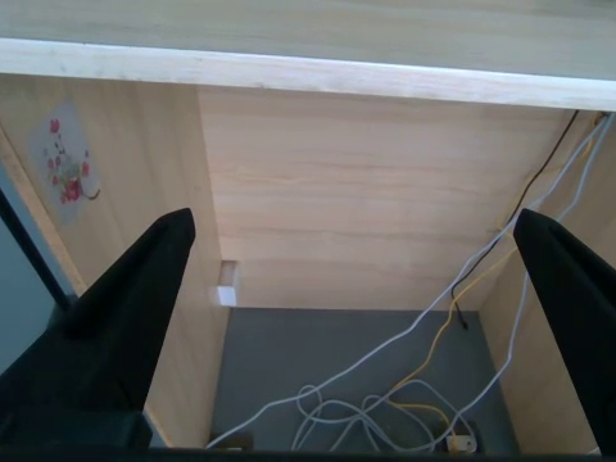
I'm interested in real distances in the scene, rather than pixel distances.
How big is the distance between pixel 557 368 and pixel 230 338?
73.9cm

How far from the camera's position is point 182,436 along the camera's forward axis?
2.401 feet

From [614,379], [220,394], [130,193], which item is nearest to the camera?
[614,379]

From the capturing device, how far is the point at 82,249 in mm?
386

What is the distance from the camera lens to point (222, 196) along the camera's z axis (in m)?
0.842

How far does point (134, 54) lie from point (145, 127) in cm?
27.2

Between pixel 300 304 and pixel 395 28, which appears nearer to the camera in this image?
pixel 395 28

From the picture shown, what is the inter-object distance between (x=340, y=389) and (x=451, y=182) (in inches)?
21.54

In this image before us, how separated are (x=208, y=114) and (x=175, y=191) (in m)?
0.184

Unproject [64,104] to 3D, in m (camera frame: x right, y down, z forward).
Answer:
(-0.183, -0.095, 0.330)

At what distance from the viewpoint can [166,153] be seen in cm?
54.9

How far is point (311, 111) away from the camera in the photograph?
718 mm

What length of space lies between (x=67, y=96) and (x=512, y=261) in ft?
3.160

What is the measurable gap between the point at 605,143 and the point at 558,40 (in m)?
0.590

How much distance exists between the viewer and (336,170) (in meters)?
0.810

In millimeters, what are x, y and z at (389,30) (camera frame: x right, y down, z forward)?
(45, -112, 239)

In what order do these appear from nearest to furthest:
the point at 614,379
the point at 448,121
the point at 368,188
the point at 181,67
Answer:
the point at 614,379, the point at 181,67, the point at 448,121, the point at 368,188

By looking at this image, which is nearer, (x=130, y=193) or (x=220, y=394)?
(x=130, y=193)

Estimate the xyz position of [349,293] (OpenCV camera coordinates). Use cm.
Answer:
(10.8, 16.5, 109.7)

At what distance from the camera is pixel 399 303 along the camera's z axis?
1.129 metres

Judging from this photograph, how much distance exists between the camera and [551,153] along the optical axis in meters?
0.787

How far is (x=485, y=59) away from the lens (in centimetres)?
22.8
